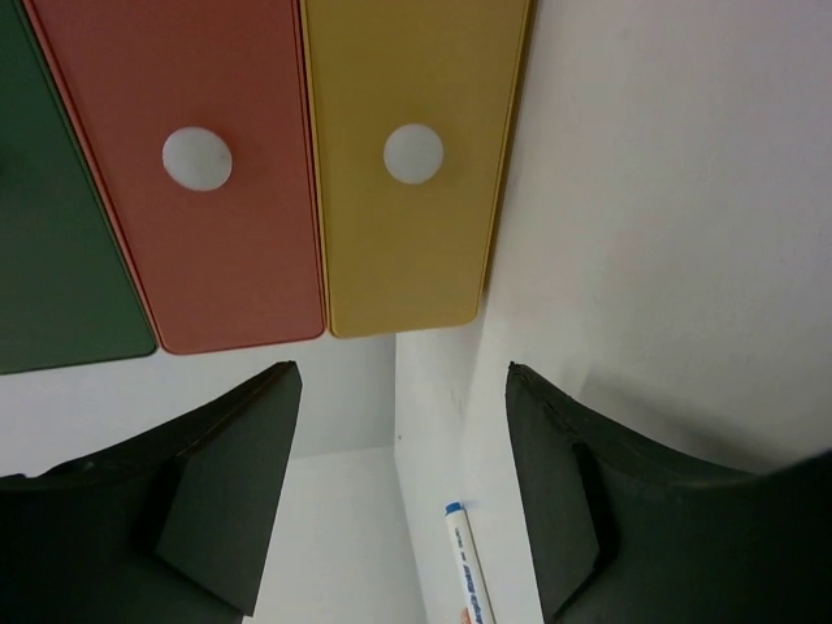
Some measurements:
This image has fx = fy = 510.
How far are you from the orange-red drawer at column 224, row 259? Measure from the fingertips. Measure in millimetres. approx. 93 mm
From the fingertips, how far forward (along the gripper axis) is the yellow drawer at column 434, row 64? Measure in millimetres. approx. 86 mm
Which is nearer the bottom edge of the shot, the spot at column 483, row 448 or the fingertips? the spot at column 483, row 448
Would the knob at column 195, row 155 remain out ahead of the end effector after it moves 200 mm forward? no
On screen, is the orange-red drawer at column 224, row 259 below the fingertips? no
